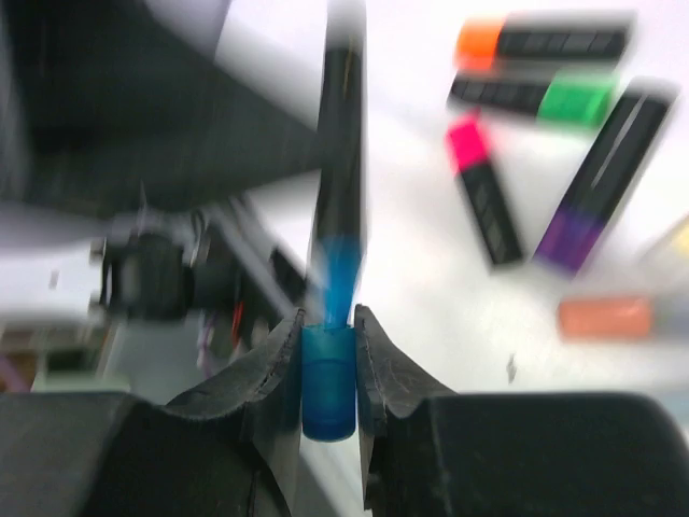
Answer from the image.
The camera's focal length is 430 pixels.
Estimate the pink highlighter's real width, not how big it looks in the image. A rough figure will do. 21 mm.
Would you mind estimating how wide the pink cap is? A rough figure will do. 22 mm.
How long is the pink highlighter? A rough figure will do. 101 mm.
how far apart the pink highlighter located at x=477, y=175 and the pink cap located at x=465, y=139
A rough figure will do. 28 mm.
